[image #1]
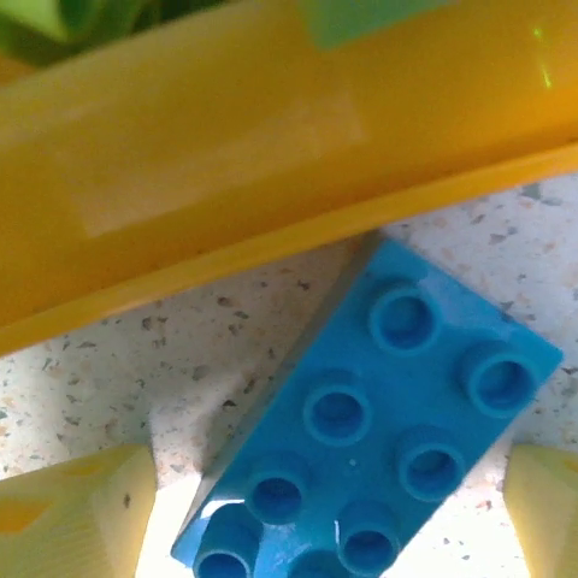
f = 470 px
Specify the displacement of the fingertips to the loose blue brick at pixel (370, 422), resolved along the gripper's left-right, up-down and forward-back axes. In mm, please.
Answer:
Go 5 millimetres right, 27 millimetres up and 17 millimetres back.
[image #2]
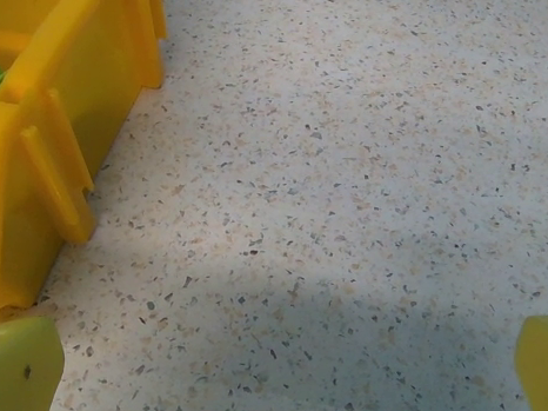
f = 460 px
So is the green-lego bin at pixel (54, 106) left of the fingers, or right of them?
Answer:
Hmm, left.
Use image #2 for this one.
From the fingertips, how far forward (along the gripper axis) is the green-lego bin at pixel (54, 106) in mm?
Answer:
58 millimetres in the pointing direction.
